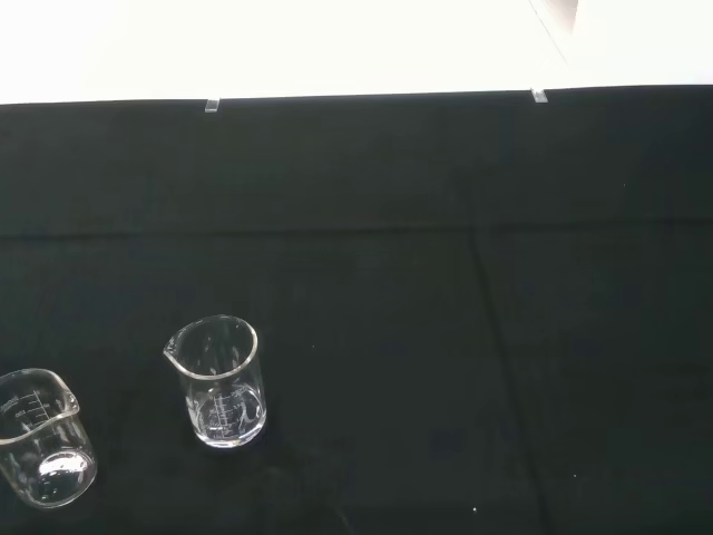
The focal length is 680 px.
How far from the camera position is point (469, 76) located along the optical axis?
1.121 m

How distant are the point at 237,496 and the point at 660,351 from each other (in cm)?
41.7

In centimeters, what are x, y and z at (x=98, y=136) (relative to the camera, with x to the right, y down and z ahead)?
(-37.0, -18.7, 97.2)

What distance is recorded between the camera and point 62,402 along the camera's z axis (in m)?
0.541

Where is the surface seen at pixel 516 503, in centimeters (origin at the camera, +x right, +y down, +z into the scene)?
(12.4, 18.7, 54.4)

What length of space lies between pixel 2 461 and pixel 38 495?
0.042m

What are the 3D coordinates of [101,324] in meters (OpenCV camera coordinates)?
(-0.260, 0.057, 0.692)

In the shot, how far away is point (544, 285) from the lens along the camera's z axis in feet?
2.411

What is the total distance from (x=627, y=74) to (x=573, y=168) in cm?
29.4

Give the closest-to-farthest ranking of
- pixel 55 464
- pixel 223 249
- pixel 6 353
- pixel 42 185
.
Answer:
1. pixel 55 464
2. pixel 6 353
3. pixel 223 249
4. pixel 42 185

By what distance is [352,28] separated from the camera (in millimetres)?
1126

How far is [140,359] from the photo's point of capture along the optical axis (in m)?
0.658

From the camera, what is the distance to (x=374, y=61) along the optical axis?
1.121m

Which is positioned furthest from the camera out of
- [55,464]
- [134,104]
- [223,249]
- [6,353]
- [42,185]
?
[134,104]

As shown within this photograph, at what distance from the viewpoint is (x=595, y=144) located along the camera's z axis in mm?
954

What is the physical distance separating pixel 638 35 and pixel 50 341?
0.949 metres

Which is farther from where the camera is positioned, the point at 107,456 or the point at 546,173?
the point at 546,173

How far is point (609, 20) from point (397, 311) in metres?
0.673

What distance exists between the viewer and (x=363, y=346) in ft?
2.196

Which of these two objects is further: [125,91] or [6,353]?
[125,91]

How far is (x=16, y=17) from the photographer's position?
107.8 cm

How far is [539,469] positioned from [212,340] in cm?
29.1

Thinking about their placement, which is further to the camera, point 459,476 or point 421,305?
point 421,305
